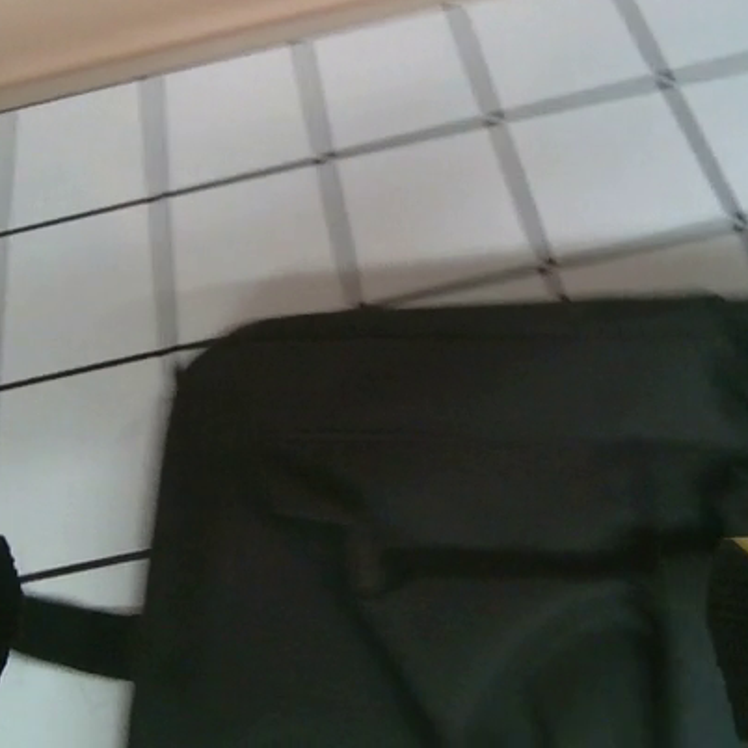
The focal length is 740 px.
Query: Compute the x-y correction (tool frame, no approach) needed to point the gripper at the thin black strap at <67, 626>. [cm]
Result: left 12.9cm / down 20.0cm
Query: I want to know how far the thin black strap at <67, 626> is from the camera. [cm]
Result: about 32.5cm
